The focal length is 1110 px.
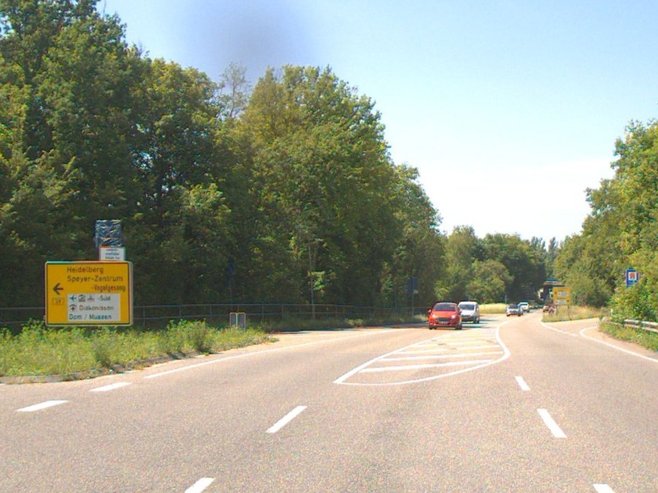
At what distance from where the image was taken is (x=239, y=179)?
197ft

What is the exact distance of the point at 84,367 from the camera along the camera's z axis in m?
20.1

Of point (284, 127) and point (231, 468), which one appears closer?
point (231, 468)

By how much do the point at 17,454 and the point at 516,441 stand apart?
190 inches

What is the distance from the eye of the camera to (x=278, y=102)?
70417 millimetres

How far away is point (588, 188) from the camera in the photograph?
6393 cm

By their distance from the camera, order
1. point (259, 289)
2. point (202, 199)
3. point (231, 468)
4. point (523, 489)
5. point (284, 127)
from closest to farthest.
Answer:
1. point (523, 489)
2. point (231, 468)
3. point (202, 199)
4. point (259, 289)
5. point (284, 127)

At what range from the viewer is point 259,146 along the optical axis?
65675 mm

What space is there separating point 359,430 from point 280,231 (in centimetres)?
5374

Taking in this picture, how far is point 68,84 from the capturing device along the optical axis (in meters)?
47.7

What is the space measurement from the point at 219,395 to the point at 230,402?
1118 millimetres

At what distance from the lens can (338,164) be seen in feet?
220

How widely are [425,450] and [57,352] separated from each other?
14.5m

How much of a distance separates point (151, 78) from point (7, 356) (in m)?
33.2

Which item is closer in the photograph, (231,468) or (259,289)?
(231,468)

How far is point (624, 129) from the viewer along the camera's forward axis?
55.8 meters

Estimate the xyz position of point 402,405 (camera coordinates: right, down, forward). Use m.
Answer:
(0.99, 2.05, 14.88)

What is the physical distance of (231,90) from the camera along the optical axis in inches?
2561

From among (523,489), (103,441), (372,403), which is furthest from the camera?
(372,403)

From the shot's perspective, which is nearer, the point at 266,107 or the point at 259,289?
the point at 259,289

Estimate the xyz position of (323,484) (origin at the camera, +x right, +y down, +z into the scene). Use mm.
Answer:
(-44, 1774, 8668)

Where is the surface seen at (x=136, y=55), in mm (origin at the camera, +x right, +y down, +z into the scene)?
(-10227, -9700, 61308)

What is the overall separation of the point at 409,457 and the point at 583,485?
2.07 meters
